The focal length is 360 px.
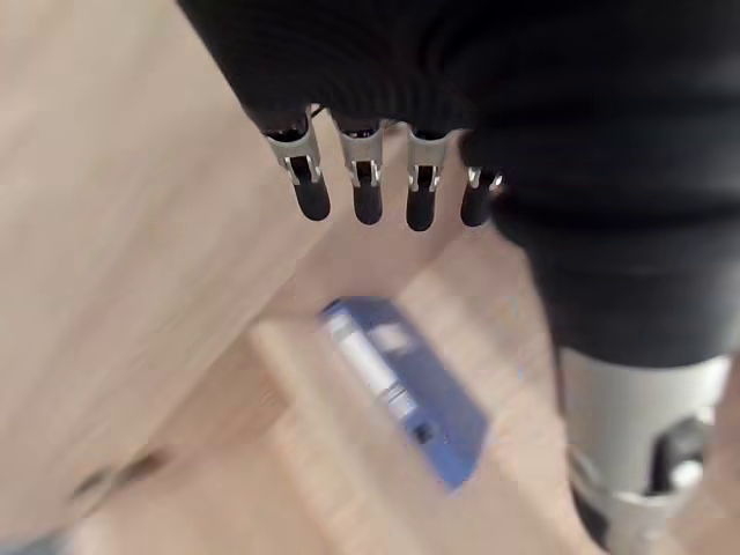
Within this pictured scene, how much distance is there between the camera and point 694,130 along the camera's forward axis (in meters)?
0.043

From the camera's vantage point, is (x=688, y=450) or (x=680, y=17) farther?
(x=688, y=450)

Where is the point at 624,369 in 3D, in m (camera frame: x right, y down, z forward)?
(0.041, 0.012, 0.061)

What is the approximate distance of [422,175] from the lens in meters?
0.167

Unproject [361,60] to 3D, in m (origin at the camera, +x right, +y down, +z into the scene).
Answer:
(-0.003, -0.042, 0.064)

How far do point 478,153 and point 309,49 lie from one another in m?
0.035

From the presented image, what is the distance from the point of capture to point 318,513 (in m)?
0.482

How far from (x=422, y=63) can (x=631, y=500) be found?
9.1 cm

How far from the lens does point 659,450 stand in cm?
6.5

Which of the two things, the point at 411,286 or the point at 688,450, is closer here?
the point at 688,450

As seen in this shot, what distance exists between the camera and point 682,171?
0.045 meters

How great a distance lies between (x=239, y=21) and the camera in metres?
0.062

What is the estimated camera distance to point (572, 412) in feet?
0.239

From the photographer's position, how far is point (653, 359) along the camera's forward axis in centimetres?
5.8

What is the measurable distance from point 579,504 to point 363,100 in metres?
0.101

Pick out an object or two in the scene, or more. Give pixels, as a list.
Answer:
- blue folder (404, 386)

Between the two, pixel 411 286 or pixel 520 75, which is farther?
pixel 411 286

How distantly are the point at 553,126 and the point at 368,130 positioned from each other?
102 mm
